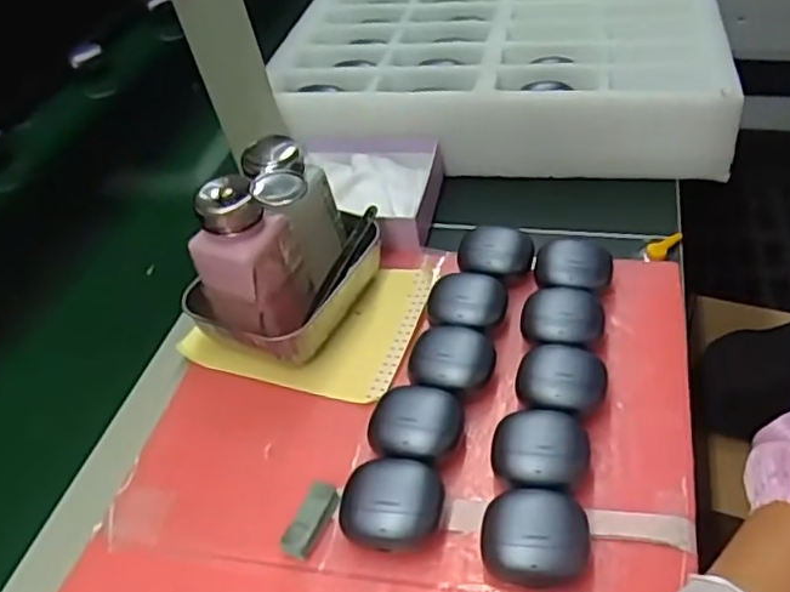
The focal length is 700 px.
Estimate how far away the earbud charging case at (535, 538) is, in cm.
38.1
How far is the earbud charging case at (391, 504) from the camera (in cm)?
39.8
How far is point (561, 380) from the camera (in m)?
0.436
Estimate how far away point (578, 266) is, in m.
0.522
